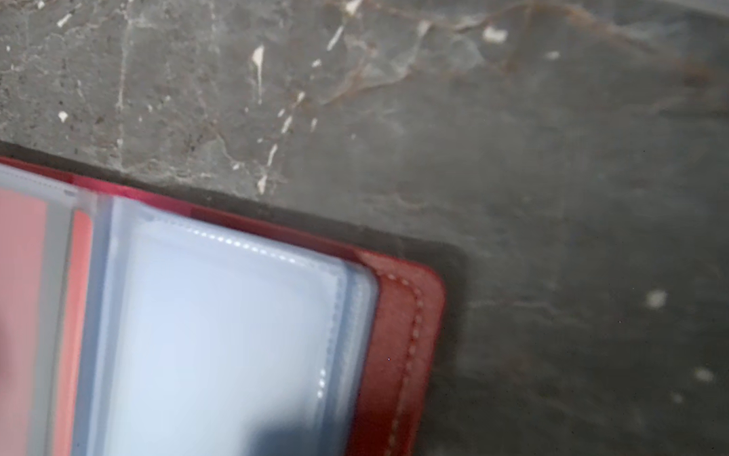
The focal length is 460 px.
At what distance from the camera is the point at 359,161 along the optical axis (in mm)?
97

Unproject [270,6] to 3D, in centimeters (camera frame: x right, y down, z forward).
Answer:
(-2.1, -4.6, 10.0)

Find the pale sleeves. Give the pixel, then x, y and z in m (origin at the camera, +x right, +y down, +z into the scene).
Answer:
(215, 359), at (-0.033, 0.028, 0.097)

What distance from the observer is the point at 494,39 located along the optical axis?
0.091 m

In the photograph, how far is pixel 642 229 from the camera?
0.088 metres

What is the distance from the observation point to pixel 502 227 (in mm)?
92

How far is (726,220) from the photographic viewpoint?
8.6 cm

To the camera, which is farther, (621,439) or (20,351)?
(20,351)

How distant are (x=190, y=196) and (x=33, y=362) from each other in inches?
2.70

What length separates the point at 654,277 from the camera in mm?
88

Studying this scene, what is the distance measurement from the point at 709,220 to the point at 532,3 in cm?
4.2

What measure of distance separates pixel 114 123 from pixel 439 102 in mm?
83

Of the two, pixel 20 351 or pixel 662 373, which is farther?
pixel 20 351

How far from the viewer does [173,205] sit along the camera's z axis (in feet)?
0.352

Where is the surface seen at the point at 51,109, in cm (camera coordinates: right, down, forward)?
(-9.3, -3.4, 11.8)

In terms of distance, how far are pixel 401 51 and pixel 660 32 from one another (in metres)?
0.038

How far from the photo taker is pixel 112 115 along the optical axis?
0.112 m

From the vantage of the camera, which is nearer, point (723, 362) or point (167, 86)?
point (723, 362)
